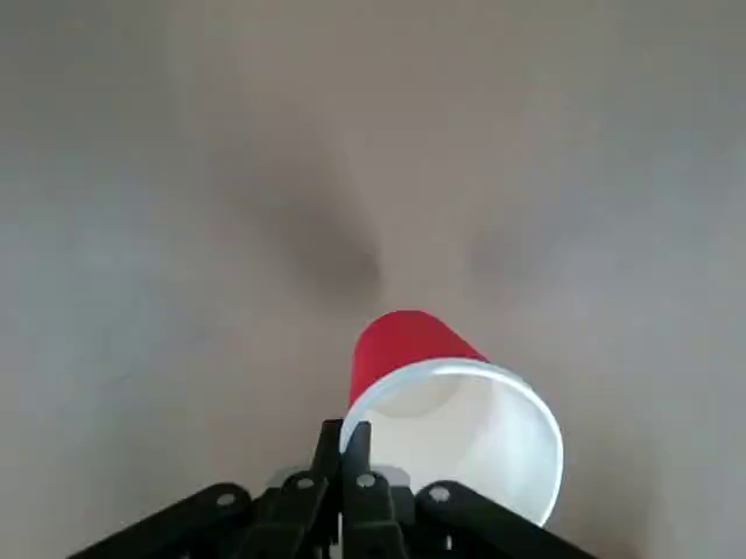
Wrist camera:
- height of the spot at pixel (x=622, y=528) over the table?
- 0.0 cm.
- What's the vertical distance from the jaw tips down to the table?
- 15.6 cm.
